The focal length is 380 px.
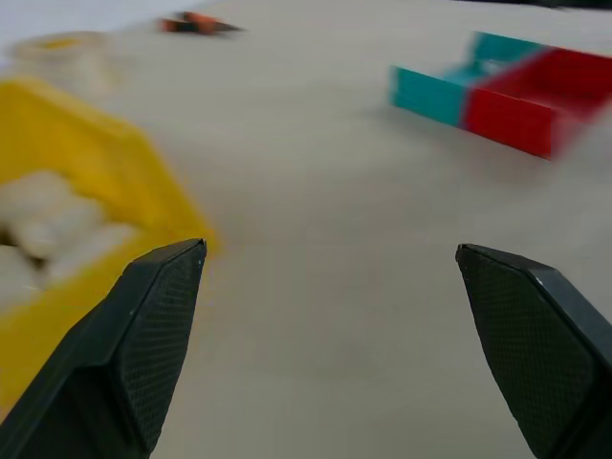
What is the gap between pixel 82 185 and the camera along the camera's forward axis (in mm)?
257

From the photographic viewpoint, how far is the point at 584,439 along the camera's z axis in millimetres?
59

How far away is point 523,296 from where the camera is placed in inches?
2.85

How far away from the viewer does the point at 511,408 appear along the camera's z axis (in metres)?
0.074

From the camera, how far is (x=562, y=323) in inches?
2.48

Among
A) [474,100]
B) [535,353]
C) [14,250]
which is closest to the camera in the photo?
[535,353]

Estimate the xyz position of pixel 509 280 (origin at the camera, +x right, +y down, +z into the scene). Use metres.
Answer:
(0.042, 0.010, 0.078)

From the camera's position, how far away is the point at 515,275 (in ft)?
0.247

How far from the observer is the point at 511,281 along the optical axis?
77mm

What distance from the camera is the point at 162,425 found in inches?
2.71

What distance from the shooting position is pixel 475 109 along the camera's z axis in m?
0.322

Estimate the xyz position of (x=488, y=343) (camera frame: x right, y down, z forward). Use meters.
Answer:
(0.041, 0.025, 0.084)

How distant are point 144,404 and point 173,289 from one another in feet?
0.071

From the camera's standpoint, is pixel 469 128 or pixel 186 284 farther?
pixel 469 128

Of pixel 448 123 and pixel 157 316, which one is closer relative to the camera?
pixel 157 316

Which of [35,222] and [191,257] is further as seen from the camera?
[35,222]

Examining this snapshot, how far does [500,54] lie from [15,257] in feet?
1.592

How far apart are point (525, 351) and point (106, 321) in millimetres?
76

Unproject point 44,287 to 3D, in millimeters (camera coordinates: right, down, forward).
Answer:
(-136, 29, 193)

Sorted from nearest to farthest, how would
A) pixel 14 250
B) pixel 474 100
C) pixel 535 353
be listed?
pixel 535 353, pixel 14 250, pixel 474 100

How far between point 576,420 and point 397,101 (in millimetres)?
364

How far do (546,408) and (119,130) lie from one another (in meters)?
0.215
